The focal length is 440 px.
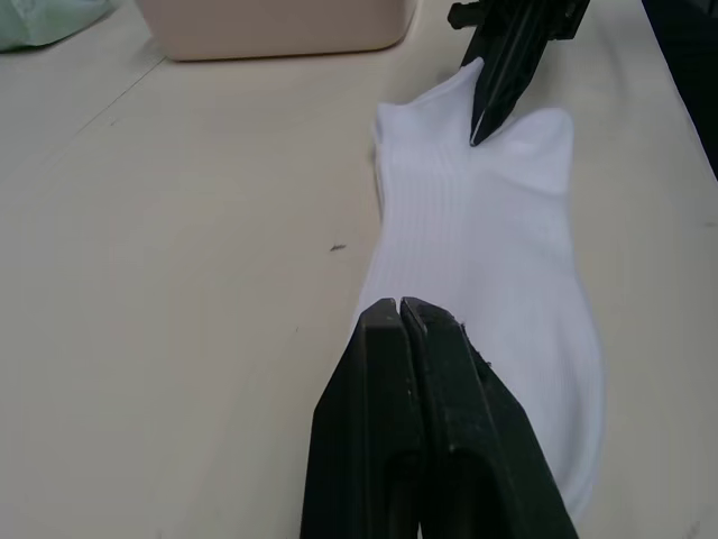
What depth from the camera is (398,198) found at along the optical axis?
200mm

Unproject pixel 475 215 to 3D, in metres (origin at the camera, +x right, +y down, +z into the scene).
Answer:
(0.050, -0.023, 0.188)

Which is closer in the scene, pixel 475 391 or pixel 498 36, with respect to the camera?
pixel 475 391

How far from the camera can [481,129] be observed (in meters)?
0.22

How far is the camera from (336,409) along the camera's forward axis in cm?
6.4

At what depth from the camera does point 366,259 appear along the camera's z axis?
0.651ft

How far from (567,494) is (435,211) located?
11.7cm

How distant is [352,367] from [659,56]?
0.33m

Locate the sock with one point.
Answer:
[482, 281]

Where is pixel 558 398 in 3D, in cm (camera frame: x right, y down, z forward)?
(6.1, 4.0, 13.4)

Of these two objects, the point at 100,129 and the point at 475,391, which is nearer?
the point at 475,391

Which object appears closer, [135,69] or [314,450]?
[314,450]

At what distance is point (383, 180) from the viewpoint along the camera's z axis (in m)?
0.21

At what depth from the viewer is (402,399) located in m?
0.06

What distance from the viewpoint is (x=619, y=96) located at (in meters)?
0.26

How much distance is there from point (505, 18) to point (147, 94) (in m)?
0.29

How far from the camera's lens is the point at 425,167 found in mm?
208

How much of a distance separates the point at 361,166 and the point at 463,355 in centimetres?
19.2
